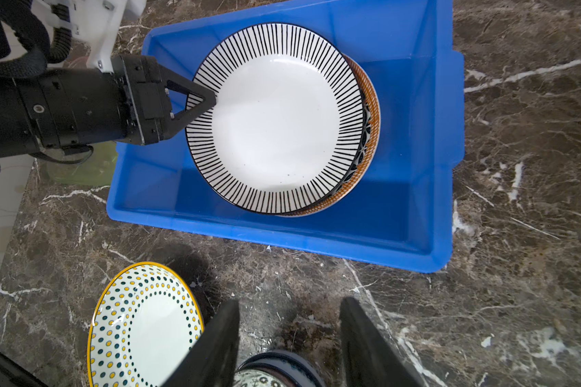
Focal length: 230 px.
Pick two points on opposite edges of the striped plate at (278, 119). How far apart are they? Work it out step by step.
Actual size ≈ 20.0 cm
Edges: (265, 213), (293, 25)
Apparent size = √((293 - 265)² + (213 - 25)²) = 190 px
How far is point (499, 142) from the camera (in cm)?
24.7
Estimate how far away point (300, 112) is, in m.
0.27
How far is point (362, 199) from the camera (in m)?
0.28
